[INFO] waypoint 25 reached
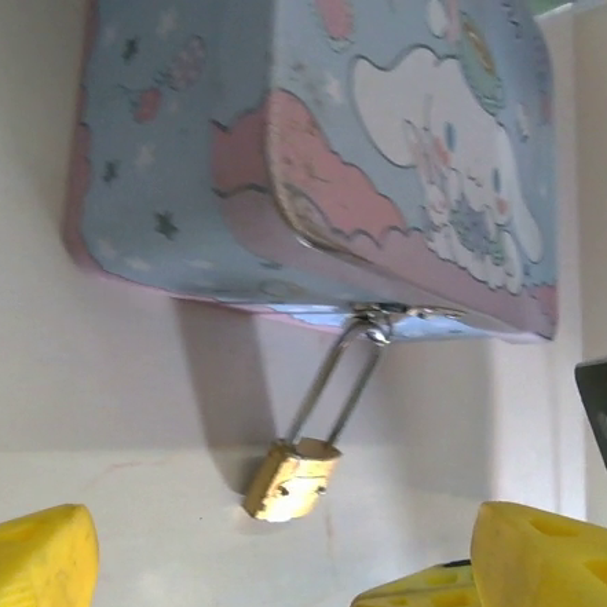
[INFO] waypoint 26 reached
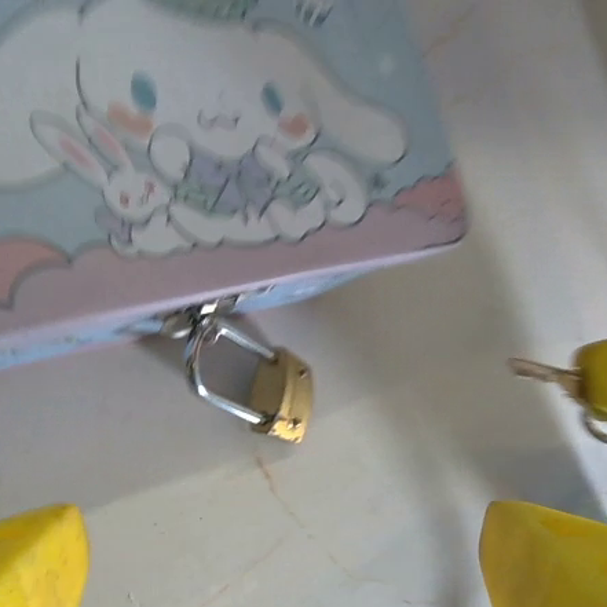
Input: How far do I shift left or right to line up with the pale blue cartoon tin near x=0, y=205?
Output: 5.0 cm to the left
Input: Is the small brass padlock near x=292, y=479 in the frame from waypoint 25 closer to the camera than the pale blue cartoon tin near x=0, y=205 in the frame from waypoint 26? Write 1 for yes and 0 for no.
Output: 0
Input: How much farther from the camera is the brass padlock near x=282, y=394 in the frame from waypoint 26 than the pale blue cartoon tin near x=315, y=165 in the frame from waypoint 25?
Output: 8.2 cm
